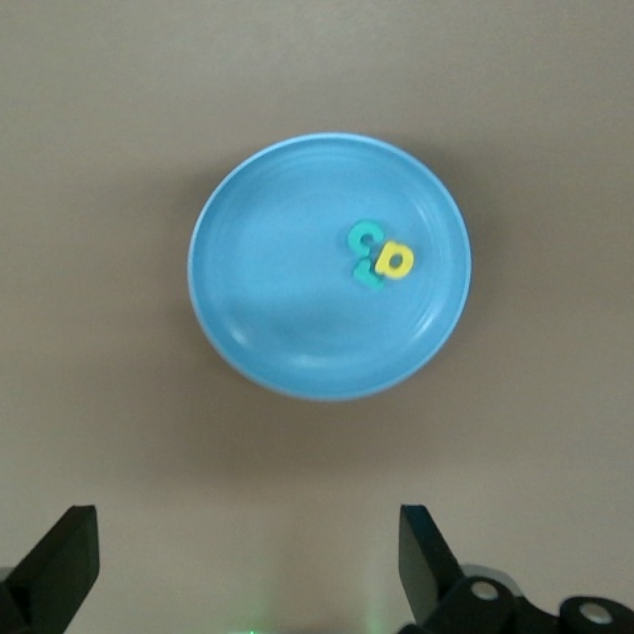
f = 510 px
Q: Compute the distance from the fingertips to the blue plate @ (329, 254).
1: 159 millimeters
2: 368 millimeters
3: 242 millimeters
A: 3
